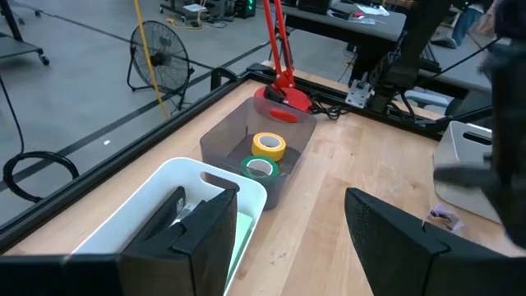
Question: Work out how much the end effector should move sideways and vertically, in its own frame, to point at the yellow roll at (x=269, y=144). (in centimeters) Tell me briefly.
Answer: The gripper should go 0.4cm to the left and 10.3cm down.

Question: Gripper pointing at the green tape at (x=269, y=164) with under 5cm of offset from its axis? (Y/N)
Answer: N

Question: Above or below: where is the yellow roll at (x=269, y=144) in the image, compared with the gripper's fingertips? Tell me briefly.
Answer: In the image, the yellow roll at (x=269, y=144) is above the gripper's fingertips.

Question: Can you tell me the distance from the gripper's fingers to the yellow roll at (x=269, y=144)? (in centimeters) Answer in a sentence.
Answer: Distance from the claw tips to the yellow roll at (x=269, y=144) is estimated at 39.0cm.

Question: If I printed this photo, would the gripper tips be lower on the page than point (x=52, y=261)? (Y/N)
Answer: N.

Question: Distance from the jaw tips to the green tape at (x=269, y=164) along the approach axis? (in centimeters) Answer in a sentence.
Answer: The along-axis distance from the fingertips to the green tape at (x=269, y=164) works out to 31.0cm.

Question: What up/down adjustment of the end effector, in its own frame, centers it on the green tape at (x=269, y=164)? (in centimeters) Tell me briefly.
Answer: Move 11.7cm down.

